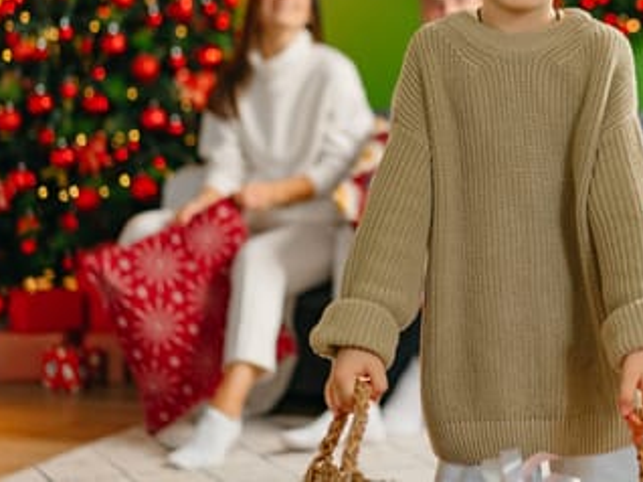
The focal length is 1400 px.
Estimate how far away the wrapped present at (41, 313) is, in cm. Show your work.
Edges: (7, 310), (85, 310)
Actual size ≈ 22.9 cm
Size in pixels = 85 - 7 = 78 px
Depth = focal length · actual size / size in pixels = 1400 · 22.9 / 78 = 411.0 cm
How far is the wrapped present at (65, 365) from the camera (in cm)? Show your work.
Edges: (63, 342), (63, 391)
Actual size ≈ 13.8 cm
Size in pixels = 391 - 342 = 49 px
Depth = focal length · actual size / size in pixels = 1400 · 13.8 / 49 = 394.3 cm
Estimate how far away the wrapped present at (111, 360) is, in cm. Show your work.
Edges: (91, 332), (123, 383)
Actual size ≈ 17.5 cm
Size in pixels = √((123 - 91)² + (383 - 332)²) = 60 px
Depth = focal length · actual size / size in pixels = 1400 · 17.5 / 60 = 408.3 cm
